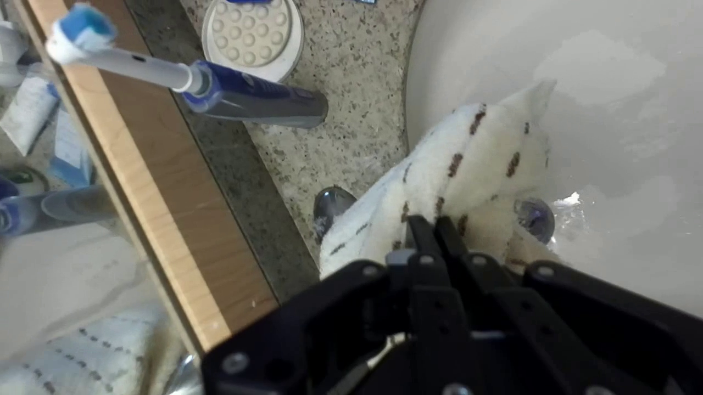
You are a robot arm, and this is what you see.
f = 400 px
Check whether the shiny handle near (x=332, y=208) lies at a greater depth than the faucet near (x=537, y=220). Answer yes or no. yes
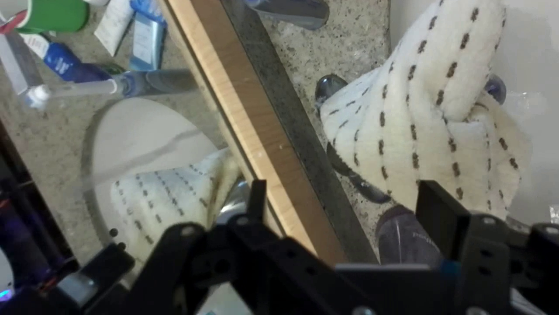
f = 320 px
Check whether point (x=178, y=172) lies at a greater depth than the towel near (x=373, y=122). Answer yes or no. yes
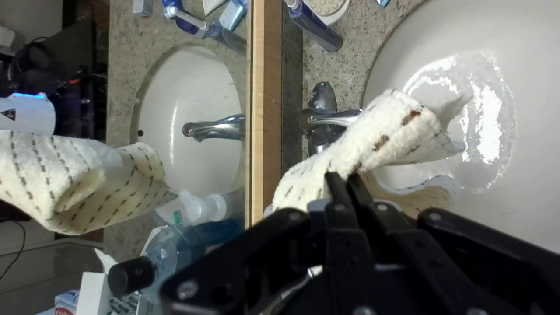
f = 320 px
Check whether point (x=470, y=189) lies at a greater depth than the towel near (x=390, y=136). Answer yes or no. yes
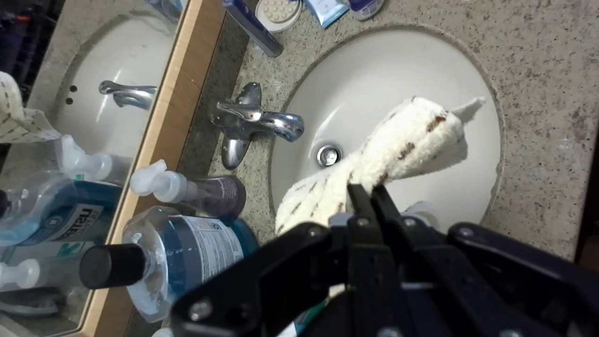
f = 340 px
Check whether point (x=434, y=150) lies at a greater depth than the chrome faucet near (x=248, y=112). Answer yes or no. no
